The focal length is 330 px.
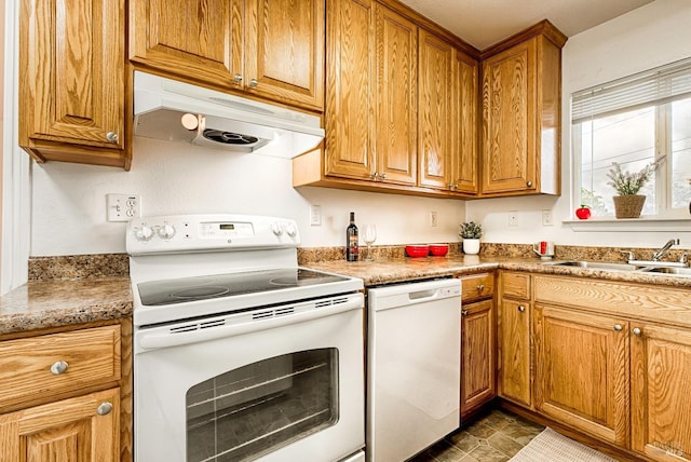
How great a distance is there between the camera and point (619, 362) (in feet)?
5.05

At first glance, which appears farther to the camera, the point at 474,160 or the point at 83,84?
the point at 474,160

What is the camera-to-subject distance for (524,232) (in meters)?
2.49

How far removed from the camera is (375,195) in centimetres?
226

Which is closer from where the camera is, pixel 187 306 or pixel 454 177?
pixel 187 306

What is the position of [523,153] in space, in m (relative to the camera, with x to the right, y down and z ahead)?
(1.19, -0.52, 2.19)

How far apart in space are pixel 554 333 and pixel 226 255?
5.79 ft

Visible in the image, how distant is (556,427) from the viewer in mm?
1815

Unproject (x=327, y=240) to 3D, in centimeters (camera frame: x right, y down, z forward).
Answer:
(-11, 6, 203)

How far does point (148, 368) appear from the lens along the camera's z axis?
0.89 m

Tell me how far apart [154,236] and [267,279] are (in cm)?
50

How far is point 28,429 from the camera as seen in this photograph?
772 millimetres

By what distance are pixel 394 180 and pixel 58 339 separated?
5.35ft

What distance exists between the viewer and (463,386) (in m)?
1.79

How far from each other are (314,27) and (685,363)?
2.22m

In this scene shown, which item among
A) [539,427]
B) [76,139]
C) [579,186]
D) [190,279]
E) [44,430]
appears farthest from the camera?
[579,186]

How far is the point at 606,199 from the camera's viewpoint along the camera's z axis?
216 centimetres

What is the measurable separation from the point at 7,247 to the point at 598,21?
10.9ft

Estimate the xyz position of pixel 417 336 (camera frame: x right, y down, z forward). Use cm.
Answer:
(33, 49, 153)

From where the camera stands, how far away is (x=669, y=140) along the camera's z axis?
1.93 meters

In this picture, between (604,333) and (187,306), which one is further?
(604,333)

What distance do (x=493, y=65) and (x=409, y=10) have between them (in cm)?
80

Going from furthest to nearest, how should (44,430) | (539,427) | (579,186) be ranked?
(579,186)
(539,427)
(44,430)
